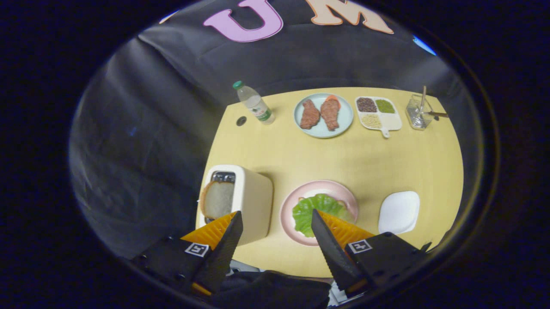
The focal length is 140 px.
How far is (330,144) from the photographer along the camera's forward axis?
424mm

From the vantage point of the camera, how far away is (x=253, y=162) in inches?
19.66

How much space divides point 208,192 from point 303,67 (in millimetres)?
684

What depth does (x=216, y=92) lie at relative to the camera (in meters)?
0.707

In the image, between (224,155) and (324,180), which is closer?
(324,180)

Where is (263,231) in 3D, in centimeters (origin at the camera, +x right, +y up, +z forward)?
(-4.4, -23.2, 35.2)

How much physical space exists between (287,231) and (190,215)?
2.338ft

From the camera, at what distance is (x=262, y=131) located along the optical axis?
1.793 feet

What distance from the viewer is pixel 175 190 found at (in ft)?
2.069

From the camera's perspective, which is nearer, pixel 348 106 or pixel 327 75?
pixel 348 106

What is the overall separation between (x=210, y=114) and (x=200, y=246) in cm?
91.1

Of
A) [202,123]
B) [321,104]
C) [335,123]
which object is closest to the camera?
[335,123]

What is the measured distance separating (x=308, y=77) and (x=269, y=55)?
0.755 ft

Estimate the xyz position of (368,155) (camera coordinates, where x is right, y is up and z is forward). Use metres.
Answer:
(0.272, 0.016, 0.365)

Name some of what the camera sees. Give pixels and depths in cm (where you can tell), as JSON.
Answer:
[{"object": "toaster", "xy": [253, 193], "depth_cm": 31.7}, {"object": "pink plate", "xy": [299, 192], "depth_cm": 37.8}, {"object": "water bottle", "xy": [254, 103]}, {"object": "table", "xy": [369, 162], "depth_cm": 35.6}]

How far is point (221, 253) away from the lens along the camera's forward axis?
6.9 centimetres

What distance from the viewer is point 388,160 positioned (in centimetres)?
33.3

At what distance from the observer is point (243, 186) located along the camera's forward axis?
28.1cm
